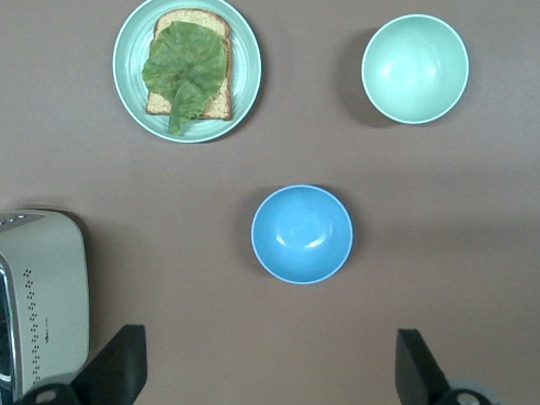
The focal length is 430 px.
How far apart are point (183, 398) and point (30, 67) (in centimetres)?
54.1

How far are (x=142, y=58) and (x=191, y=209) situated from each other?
0.219 m

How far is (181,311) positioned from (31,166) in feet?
0.998

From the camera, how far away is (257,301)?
2.115 feet

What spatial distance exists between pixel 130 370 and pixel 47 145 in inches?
22.64

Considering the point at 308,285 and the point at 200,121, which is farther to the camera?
the point at 308,285

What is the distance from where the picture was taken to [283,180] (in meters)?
0.613

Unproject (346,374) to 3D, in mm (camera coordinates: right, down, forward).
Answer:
(118, 264, 651)

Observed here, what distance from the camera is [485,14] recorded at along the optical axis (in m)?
0.552

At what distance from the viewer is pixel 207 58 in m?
0.560

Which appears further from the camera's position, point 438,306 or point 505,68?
point 438,306

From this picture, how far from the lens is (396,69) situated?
563mm

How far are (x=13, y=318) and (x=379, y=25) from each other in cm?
57.2

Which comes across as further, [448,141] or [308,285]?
[308,285]

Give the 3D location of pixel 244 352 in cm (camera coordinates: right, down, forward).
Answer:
(-3.9, 23.0, 65.9)

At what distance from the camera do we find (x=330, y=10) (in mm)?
567

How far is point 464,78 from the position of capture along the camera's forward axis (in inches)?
20.35

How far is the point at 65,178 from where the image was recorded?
2.083 feet

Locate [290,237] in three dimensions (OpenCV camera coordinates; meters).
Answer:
(0.030, 0.051, 0.618)

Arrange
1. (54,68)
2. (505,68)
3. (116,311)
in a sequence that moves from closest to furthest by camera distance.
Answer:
(505,68), (54,68), (116,311)

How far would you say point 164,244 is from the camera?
25.23 inches

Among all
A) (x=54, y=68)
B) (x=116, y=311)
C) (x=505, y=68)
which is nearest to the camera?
(x=505, y=68)

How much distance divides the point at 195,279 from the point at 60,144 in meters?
0.275
